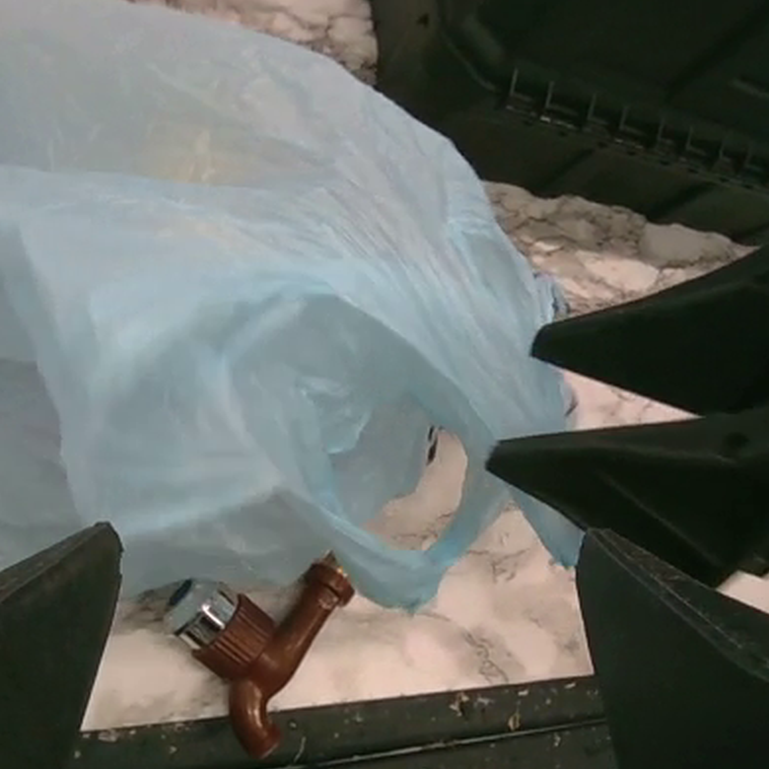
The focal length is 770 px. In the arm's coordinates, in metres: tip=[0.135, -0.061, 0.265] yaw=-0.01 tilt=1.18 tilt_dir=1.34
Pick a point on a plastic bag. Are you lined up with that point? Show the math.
Plastic bag: pixel (223, 310)
Going straight down, the gripper lands at: (120, 609)
Error right in the image ~ -0.008 m, after correcting for the viewing angle (in raw pixels, the point is right of the landing spot)
Error up in the image ~ 0.076 m
Image right, in the arm's axes = (cos(yaw), sin(yaw)) = (cos(-0.01), sin(-0.01)) = (1.000, -0.010)
Image up, in the arm's axes = (-sin(yaw), cos(yaw)) = (0.010, 1.000)
Move = error right * image right + error up * image up = -0.008 * (1.000, -0.010) + 0.076 * (0.010, 1.000) = (-0.007, 0.076) m
Target = tip + move = (0.135, -0.061) + (-0.007, 0.076) = (0.128, 0.015) m
Distance to move = sqrt((-0.007)**2 + 0.076**2) = 0.076 m
Lined up (within 0.02 m)? 0.076 >= 0.02, so no
